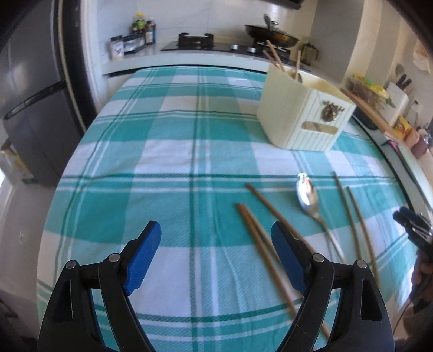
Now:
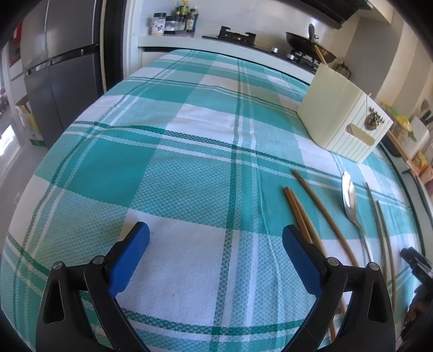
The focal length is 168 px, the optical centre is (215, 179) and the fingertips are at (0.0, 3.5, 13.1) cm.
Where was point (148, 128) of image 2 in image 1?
[121, 175]
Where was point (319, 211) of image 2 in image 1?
[274, 216]
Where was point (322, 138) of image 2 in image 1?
[280, 139]
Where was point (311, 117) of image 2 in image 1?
[267, 121]
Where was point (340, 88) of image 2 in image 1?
[288, 92]
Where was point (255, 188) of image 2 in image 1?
[210, 210]
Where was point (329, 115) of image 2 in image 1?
[281, 118]
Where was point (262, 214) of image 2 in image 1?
[217, 231]
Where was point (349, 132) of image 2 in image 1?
[307, 129]
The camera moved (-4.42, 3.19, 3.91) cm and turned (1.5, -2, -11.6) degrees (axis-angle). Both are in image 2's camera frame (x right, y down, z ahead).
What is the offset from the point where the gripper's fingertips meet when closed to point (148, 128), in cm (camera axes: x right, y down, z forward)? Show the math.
Match in image 1: (121, 175)
Lens distortion: significant, but it mostly cancels in the depth
Corrected for the turn = (121, 175) rotated by (-1.5, 2, 11.6) degrees = (131, 162)
Shift in y = 162 - 128 = 34 px
Pixels from centre = 162 - 179 = -17 px
Depth = (focal length * move down - pixels from centre * move ahead) / shift = (168 * 3.19 - (-17) * 3.91) / 34 = (535.92 - (-66.47)) / 34 = 602.39 / 34 = 17.7 cm
Right of the camera: about -7.7 cm
Down from the camera: about -5.9 cm
Offset = (right, down, depth) - fingertips = (-7.7, -5.9, 17.7) - (0.0, 3.5, 13.1) = (-7.7, -9.4, 4.6) cm
Would closing now pinch that exact spot? no
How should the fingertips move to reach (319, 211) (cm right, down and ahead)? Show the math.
Match in image 1: (274, 216)
Lens distortion: too large to triangulate
Depth by eye: about 15.5 cm
Right of the camera: about 11.4 cm
Down from the camera: about 3.5 cm
Offset = (right, down, depth) - fingertips = (11.4, 3.5, 15.5) - (0.0, 3.5, 13.1) = (11.4, 0.0, 2.4) cm
Would closing now pinch that exact spot? no
